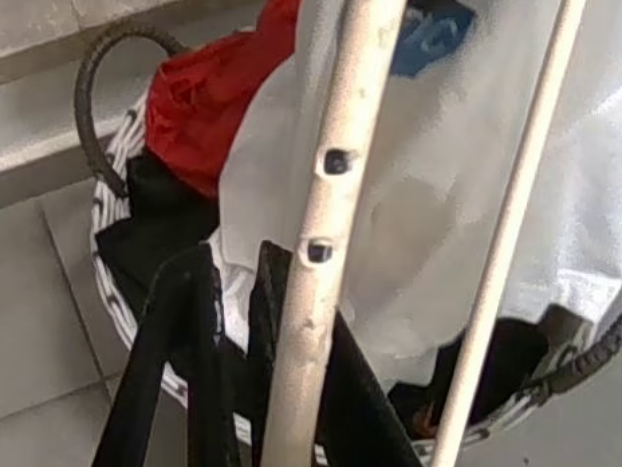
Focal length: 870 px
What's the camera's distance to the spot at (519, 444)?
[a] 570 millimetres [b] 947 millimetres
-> b
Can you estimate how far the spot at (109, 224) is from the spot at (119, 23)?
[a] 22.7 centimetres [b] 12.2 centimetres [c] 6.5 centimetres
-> a
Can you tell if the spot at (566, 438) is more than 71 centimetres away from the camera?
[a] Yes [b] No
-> a
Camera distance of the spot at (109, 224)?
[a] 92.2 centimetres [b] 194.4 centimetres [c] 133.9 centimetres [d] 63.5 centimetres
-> d
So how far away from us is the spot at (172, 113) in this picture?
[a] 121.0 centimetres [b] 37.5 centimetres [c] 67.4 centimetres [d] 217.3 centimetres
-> c
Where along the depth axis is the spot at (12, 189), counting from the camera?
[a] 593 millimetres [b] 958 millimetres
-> b
